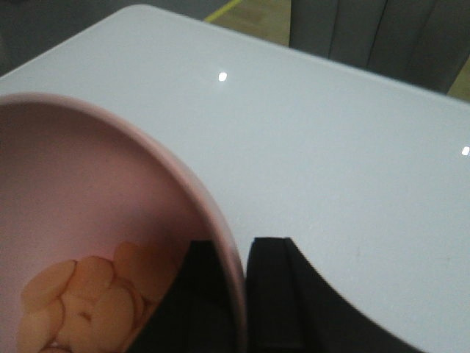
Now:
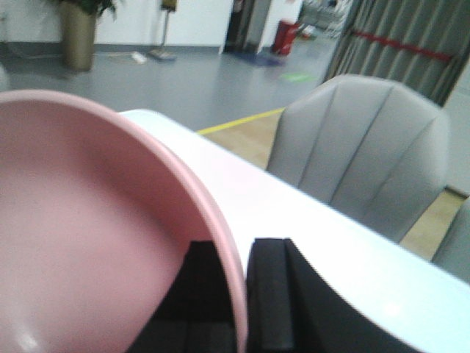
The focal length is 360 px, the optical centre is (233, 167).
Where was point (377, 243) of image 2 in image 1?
[412, 98]
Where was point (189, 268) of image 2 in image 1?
on the gripper
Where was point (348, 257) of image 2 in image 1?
[376, 124]
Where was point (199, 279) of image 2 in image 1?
on the gripper
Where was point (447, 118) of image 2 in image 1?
out of view
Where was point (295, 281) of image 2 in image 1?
on the gripper
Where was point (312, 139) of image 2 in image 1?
out of view
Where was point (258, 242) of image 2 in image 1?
on the gripper
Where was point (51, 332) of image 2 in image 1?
out of view
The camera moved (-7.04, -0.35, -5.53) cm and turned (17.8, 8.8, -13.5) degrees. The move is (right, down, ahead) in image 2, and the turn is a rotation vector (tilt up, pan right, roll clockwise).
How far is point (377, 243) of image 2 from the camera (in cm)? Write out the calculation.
Match in image 1: (412, 98)
Lens distortion: small
Without the rotation = (412, 98) rotated by (-17.8, -8.8, 13.5) degrees = (346, 246)
Disparity in x = 346 − 377 = -31 px
Pixels from centre = 346 − 233 = 113 px
Depth = (focal length × move right − pixels from centre × move ahead) ÷ disparity = (360 × (-7.04) − 113 × (-5.53)) ÷ (-31) = (-2534.4 − (-624.89)) ÷ (-31) = -1909.51 ÷ (-31) = 61.6 cm
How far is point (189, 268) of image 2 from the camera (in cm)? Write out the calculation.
Match in image 1: it moves with the camera, so can't triangulate
Depth ≈ 9.5 cm
